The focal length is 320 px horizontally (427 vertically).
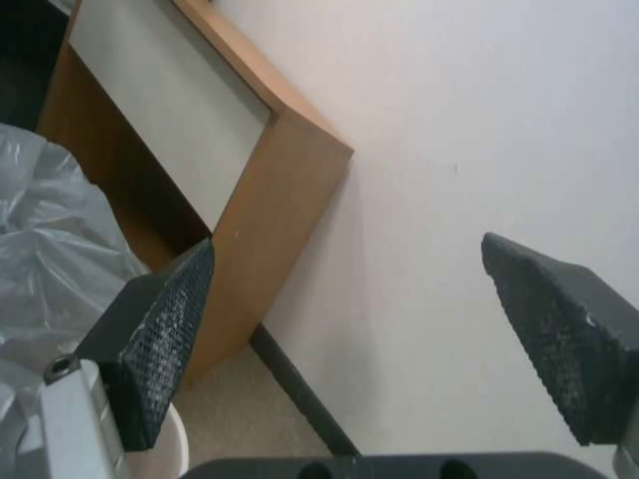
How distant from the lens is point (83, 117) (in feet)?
2.038

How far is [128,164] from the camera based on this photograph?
2.494 ft

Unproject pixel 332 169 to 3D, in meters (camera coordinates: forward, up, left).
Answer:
(0.633, 0.104, -0.027)

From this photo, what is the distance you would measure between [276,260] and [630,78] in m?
0.641

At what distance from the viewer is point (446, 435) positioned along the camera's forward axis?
26.16 inches

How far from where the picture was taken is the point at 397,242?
26.73 inches

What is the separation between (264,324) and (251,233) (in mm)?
350

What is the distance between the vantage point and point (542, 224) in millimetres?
573

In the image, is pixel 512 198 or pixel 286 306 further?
pixel 286 306

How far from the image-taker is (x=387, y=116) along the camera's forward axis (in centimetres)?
67.0

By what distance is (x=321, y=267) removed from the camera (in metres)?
0.743

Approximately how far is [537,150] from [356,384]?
50.5cm

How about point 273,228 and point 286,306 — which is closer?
point 273,228

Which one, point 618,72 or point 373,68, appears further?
point 373,68

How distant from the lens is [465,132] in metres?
0.615

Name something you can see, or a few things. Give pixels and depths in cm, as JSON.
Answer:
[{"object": "table", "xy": [279, 200], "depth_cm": 52.1}]

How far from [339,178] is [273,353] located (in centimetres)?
36.1

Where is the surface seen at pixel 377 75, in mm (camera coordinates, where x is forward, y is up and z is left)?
(670, 258, -123)
